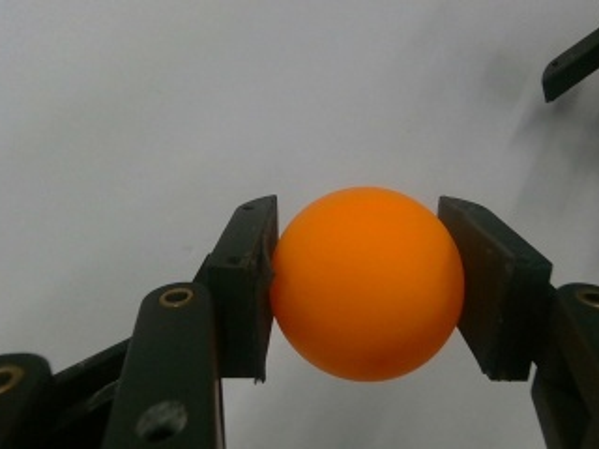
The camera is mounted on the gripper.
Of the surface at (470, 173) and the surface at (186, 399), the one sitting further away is the surface at (470, 173).
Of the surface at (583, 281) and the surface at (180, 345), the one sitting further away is the surface at (583, 281).
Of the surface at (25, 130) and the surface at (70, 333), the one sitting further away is the surface at (25, 130).
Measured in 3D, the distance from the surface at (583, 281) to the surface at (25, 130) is 11.6 inches.
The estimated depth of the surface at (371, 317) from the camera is 3.1 inches.
